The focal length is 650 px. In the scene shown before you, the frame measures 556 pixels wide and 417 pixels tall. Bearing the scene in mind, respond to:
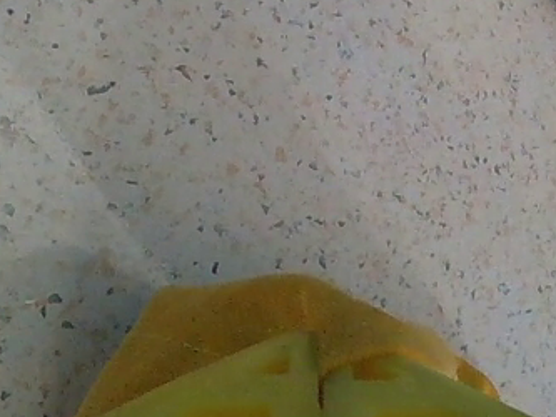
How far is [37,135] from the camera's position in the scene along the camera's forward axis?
16.1cm

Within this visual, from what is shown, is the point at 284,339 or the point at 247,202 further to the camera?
the point at 247,202

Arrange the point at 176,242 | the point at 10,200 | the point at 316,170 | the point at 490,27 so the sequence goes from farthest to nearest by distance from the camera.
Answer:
1. the point at 490,27
2. the point at 316,170
3. the point at 176,242
4. the point at 10,200

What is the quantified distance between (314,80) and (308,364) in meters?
0.138

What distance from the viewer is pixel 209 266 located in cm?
18.5

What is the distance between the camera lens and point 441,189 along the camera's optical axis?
9.25 inches

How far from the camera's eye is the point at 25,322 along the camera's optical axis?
6.29 inches

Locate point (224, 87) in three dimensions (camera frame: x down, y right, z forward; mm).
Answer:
(-35, -16, 189)

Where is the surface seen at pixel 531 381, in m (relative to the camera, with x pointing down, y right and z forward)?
(0.067, 0.100, 0.258)

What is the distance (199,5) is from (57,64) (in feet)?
0.147

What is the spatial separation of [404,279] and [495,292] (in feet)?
0.154

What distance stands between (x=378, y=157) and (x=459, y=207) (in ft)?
0.140

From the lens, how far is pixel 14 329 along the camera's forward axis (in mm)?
158

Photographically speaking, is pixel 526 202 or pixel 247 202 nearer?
pixel 247 202

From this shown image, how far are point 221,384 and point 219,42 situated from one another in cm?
13.1

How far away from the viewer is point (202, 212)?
184 millimetres

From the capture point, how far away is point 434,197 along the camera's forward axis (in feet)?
0.764

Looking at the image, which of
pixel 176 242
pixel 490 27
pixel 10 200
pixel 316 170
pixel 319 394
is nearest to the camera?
pixel 319 394

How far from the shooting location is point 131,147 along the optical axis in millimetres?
174

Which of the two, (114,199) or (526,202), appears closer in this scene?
(114,199)

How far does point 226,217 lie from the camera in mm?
188

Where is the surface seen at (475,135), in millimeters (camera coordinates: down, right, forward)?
(-28, 76, 246)
